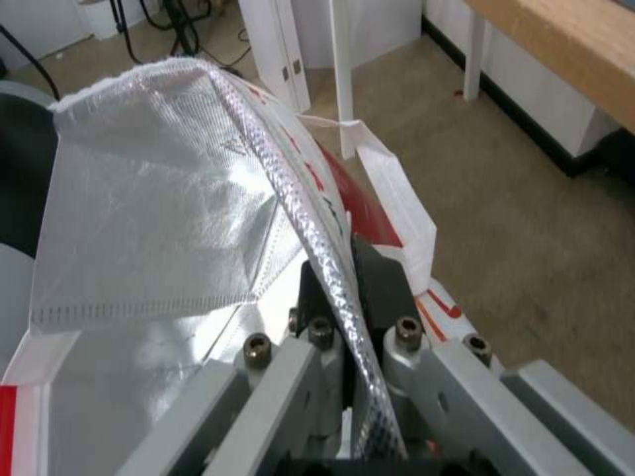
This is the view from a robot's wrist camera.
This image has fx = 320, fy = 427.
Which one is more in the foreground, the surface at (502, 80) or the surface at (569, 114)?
surface at (569, 114)
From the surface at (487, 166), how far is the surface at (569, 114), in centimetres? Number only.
24.2
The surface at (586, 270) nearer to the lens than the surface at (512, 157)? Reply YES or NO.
YES
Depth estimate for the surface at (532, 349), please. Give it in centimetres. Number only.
77.9
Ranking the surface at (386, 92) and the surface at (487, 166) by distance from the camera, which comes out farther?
surface at (386, 92)
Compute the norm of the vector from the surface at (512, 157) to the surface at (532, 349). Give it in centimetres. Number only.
52.4
